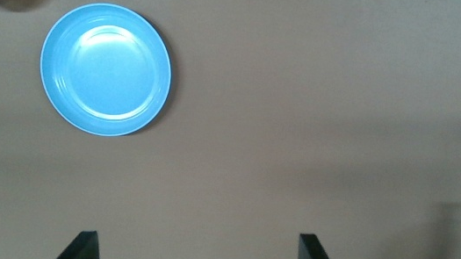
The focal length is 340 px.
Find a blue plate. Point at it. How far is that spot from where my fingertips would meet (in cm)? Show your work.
Where the fingertips would meet: pixel (202, 241), depth ≈ 16.4 cm
Blue plate: pixel (105, 70), depth ≈ 52.2 cm
Forward = object depth − fingertip depth = 52.2 − 16.4 = 35.8 cm
Right of the fingertips ≈ -17.2 cm
Down from the fingertips ≈ -13.3 cm
Total distance = √(forward² + right² + down²) = √(35.8² + (-17.2)² + (-13.3)²) = 41.9 cm
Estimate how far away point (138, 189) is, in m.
0.56
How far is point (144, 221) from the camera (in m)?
0.57
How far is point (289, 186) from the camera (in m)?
0.55
